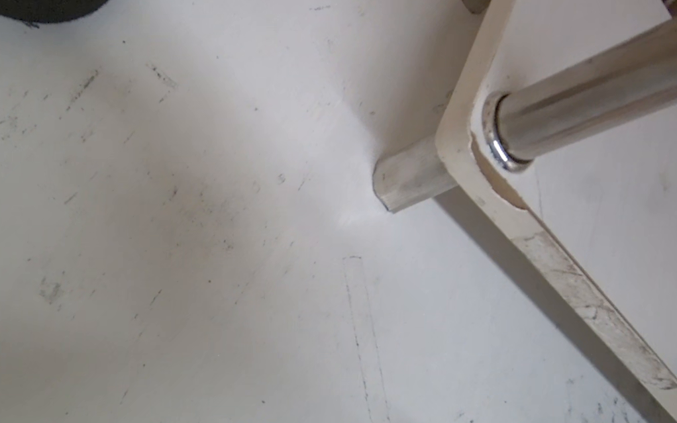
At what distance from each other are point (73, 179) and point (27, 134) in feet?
0.069

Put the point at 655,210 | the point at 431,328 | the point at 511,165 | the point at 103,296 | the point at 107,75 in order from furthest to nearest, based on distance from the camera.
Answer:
the point at 655,210, the point at 431,328, the point at 511,165, the point at 107,75, the point at 103,296

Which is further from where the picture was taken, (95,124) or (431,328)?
(431,328)

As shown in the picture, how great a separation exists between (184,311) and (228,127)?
8.0 cm

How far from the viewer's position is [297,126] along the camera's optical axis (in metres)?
0.222

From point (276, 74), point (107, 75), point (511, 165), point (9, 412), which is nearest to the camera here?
point (9, 412)

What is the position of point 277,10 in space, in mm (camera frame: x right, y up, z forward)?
(-32, 91, 233)

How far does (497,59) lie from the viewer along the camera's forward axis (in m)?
0.209

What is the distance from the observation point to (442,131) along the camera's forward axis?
200mm

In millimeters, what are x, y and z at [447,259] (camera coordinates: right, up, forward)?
(57, -26, 267)

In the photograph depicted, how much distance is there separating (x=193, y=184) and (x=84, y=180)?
44 millimetres

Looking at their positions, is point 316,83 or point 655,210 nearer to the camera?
point 316,83

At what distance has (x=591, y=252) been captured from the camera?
22.2cm

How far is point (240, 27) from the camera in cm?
21.5

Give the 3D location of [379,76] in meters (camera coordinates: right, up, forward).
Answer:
(0.018, 0.067, 0.267)

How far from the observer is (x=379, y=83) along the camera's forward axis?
0.266 metres

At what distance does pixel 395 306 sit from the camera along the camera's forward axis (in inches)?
9.21

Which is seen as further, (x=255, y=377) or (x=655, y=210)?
(x=655, y=210)

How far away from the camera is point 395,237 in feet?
0.806

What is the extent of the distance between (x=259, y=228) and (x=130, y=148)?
0.062 meters

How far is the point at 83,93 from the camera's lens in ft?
0.524

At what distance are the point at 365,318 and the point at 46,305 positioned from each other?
0.470ft

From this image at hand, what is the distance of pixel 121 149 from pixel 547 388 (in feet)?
0.907
